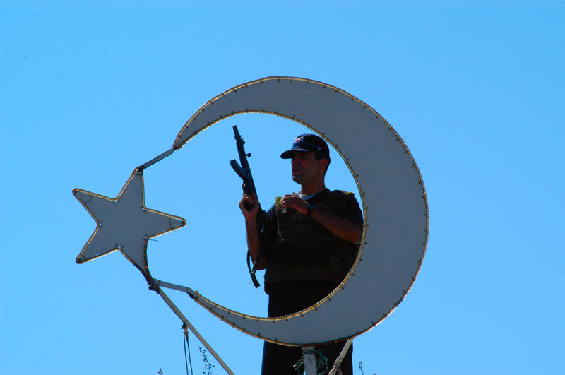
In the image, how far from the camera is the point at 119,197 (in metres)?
15.2

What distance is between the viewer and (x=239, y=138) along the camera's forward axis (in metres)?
16.0

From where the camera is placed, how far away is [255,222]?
15.4 m

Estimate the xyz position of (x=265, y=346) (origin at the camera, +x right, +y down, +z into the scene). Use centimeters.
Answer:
(-14, 132, 1560)

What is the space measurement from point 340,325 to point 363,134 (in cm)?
157

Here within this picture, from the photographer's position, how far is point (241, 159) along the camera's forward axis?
15.9 m

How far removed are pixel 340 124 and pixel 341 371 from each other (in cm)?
199

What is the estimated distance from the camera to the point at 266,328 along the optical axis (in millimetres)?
14906

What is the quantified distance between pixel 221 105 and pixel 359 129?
3.76ft

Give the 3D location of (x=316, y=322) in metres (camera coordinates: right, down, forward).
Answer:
(0.27, 1.07, 14.94)

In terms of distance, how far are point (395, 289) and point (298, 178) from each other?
1.51m

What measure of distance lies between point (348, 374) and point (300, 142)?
2008 mm

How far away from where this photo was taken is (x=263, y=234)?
51.3 feet

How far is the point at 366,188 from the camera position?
1503 centimetres

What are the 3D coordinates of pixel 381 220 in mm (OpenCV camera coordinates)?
(791, 265, 14984)

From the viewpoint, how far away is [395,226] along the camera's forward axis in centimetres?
1500

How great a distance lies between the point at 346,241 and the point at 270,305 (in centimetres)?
90

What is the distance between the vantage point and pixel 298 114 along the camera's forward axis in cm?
1523
